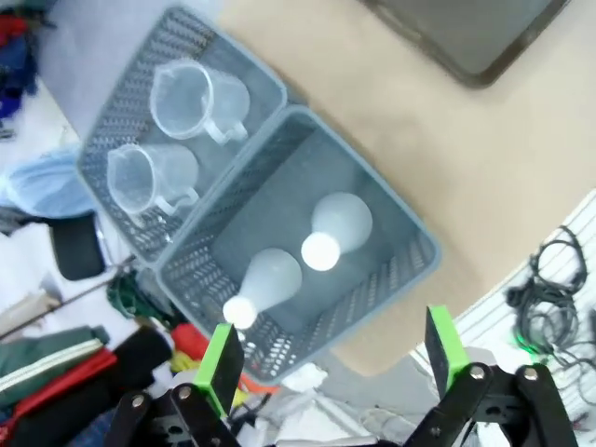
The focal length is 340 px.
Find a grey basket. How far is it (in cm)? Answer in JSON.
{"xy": [299, 162], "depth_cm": 46.6}
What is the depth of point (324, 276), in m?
0.493
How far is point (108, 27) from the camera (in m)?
1.549
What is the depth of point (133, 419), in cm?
8.3
